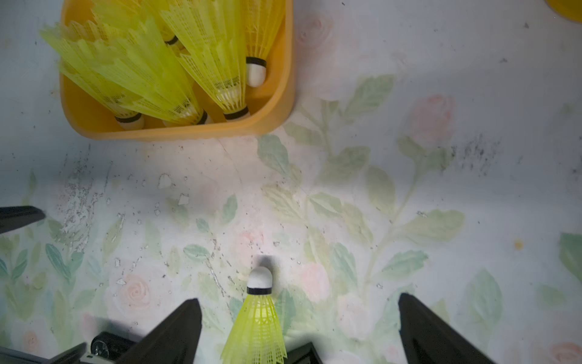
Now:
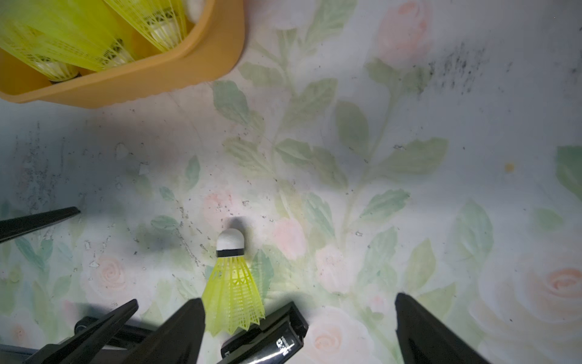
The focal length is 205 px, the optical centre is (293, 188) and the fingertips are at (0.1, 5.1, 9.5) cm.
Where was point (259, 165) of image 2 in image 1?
[292, 211]
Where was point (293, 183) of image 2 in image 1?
[323, 232]
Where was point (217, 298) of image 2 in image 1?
[248, 335]
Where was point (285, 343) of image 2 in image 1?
out of view
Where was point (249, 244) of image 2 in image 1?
[276, 282]
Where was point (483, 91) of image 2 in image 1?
[497, 176]
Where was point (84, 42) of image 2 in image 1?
[164, 101]
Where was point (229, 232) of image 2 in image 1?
[260, 271]
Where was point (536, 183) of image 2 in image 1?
[540, 262]
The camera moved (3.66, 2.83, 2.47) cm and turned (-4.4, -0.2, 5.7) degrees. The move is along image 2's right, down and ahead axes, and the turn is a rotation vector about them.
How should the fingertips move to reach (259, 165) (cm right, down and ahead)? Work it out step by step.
Match in image 1: (292, 211)
Lens distortion: small
Corrected for the turn = (292, 211) rotated by (4.4, 0.2, -5.7) degrees = (294, 195)
Parallax in x = 294 − 259 = 35 px
Pixels from centre = 294 − 293 = 1 px
Depth = (focal length × move right − pixels from centre × move ahead) / parallax = (205 × 3.66 − 1 × 2.47) / 35 = (750.3 − 2.47) / 35 = 747.83 / 35 = 21.4 cm
Right of the camera ≈ -3.6 cm
Down from the camera ≈ -2.2 cm
From the fingertips = (right, down, depth) − fingertips = (-3.6, -2.2, 21.4) − (0.1, 5.1, 9.5) = (-3.7, -7.3, 11.9) cm
Would the fingertips close on that exact spot? no
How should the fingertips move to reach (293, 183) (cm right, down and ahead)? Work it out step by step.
Match in image 1: (323, 232)
Lens distortion: small
Corrected for the turn = (323, 232) rotated by (4.4, 0.2, -5.7) degrees = (327, 213)
Parallax in x = 327 − 293 = 34 px
Pixels from centre = 327 − 293 = 34 px
Depth = (focal length × move right − pixels from centre × move ahead) / parallax = (205 × 3.66 − 34 × 2.47) / 34 = (750.3 − 83.98) / 34 = 666.32 / 34 = 19.6 cm
Right of the camera = (x − centre x) × depth / focal length = (293 − 293) × 19.6 / 205 = 0.0 cm
Down from the camera = (y − centre y) × depth / focal length = (183 − 188) × 19.6 / 205 = -0.5 cm
From the fingertips = (right, down, depth) − fingertips = (0.0, -0.5, 19.6) − (0.1, 5.1, 9.5) = (-0.1, -5.6, 10.1) cm
Would the fingertips close on that exact spot? no
